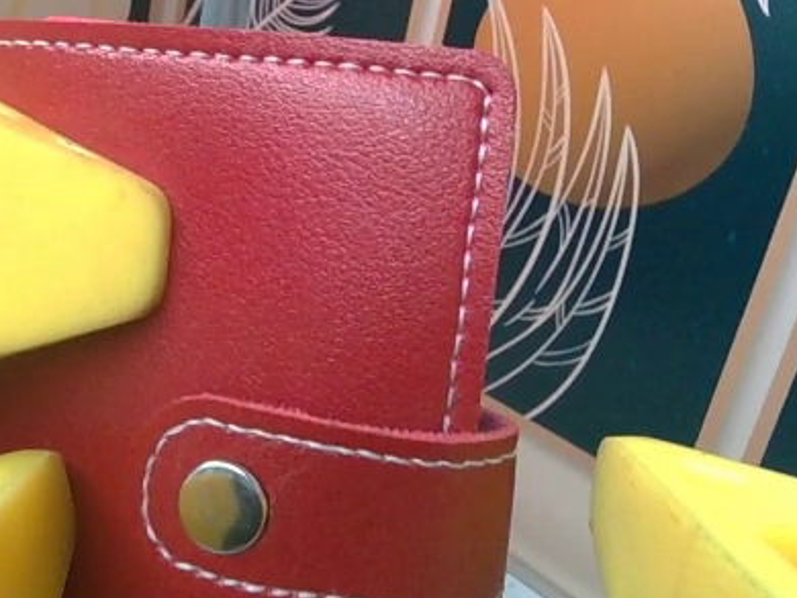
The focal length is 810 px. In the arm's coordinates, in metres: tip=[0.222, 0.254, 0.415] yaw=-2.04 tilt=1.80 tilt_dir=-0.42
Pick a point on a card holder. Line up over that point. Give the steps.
Card holder: at (270, 282)
Spot straight below the gripper: (327, 485)
Gap right in the image: about -0.010 m
Gap up in the image: about 0.003 m
Image right, in the arm's axes = (cos(yaw), sin(yaw)) = (cos(-2.04), sin(-2.04)) = (-0.452, -0.892)
Image up, in the arm's axes = (-sin(yaw), cos(yaw)) = (0.892, -0.452)
Move = gap right * image right + gap up * image up = -0.010 * (-0.452, -0.892) + 0.003 * (0.892, -0.452) = (0.007, 0.008) m
Goal = tip + move = (0.222, 0.254) + (0.007, 0.008) = (0.229, 0.262) m
Distance to move = sqrt(0.007^2 + 0.008^2) = 0.011 m
Lined up to begin with (within 0.02 m)? 0.011 < 0.02, so yes
